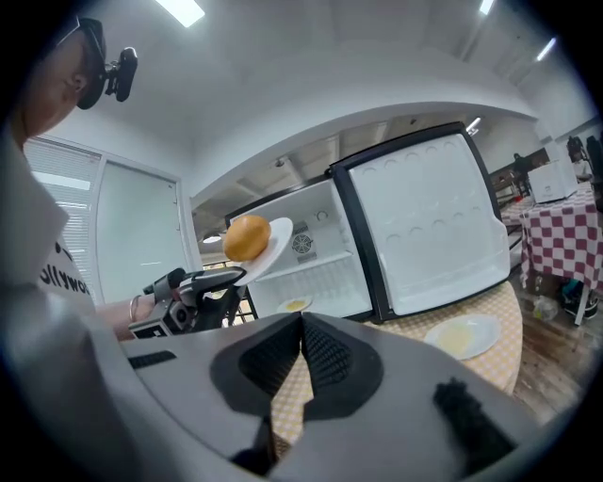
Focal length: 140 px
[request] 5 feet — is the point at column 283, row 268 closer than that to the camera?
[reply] Yes.
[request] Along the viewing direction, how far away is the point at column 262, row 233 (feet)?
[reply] Roughly 0.7 feet.
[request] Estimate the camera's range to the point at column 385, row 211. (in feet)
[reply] Roughly 1.0 feet.
